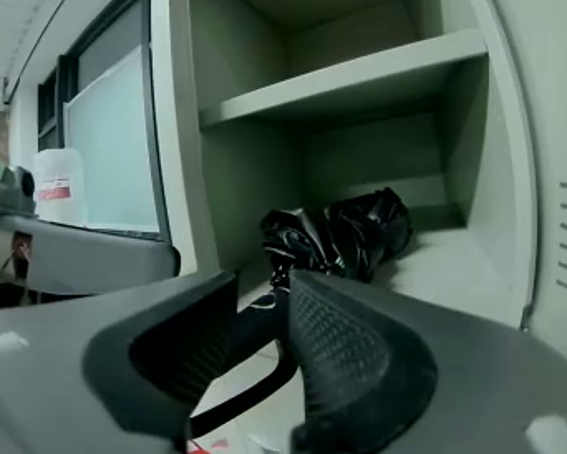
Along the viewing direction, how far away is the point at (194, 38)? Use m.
0.229m

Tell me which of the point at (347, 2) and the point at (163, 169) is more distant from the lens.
the point at (347, 2)

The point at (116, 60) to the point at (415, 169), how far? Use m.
2.018m

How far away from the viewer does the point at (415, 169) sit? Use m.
0.473m

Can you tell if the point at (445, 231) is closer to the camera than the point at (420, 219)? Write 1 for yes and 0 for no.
1

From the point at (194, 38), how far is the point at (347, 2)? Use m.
0.339m

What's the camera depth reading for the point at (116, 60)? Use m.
1.314m

